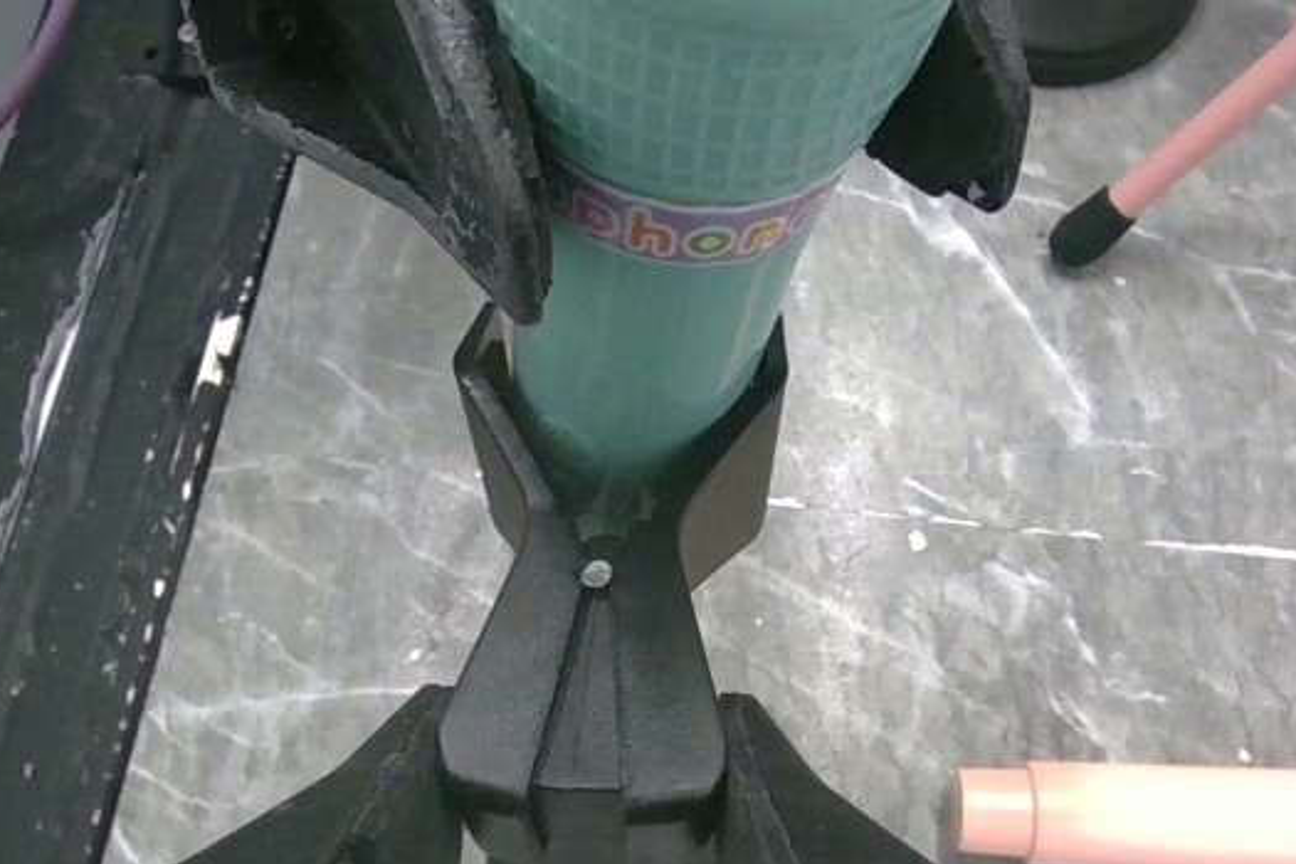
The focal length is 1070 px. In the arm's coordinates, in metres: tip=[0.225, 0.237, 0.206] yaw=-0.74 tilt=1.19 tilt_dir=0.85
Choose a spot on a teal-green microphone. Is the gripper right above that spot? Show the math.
Teal-green microphone: pixel (709, 99)
Going straight down, the gripper lands at: (590, 722)
Error right in the image ≈ 0.018 m
Error up in the image ≈ 0.035 m
Image right, in the arm's axes = (cos(yaw), sin(yaw)) = (cos(-0.74), sin(-0.74)) = (0.738, -0.674)
Image up, in the arm's axes = (-sin(yaw), cos(yaw)) = (0.674, 0.738)
Move = error right × image right + error up × image up = 0.018 × (0.738, -0.674) + 0.035 × (0.674, 0.738) = (0.037, 0.014) m
Goal = tip + move = (0.225, 0.237) + (0.037, 0.014) = (0.262, 0.251) m
Length of the move = √(0.037² + 0.014²) = 0.040 m
Lined up (within 0.02 m)? 0.040 ≥ 0.02, so no
